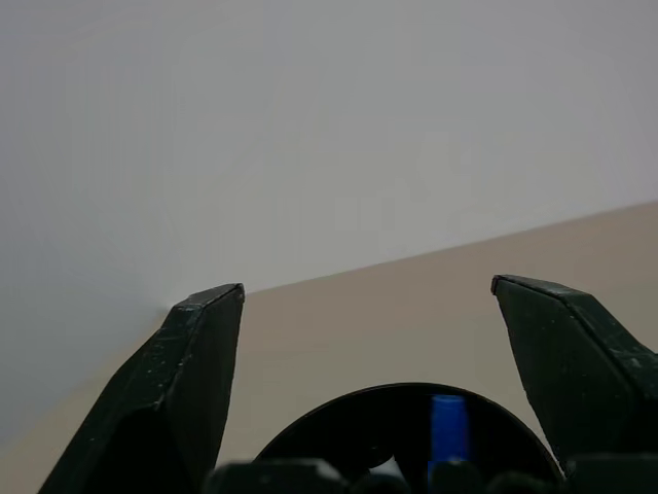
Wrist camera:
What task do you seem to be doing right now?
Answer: I seem to be reaching toward a dark round container with things inside it.
How far is the surface at <306, 59> from where the picture was taken in millimeters?
Answer: 507 millimeters
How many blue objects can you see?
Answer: Just one.
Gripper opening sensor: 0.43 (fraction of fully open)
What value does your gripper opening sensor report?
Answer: My gripper opening sensor reports 0.43 of fully open.
Which has more distance from the camera: the spot at <447, 426> or the surface at <293, 235>?
Answer: the surface at <293, 235>
I'd like to know the distance between the surface at <338, 239> and the spot at <447, 426>. Answer in millimeters.
Answer: 404 millimeters
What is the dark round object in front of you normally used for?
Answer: It looks like a container, which is normally used for holding things.
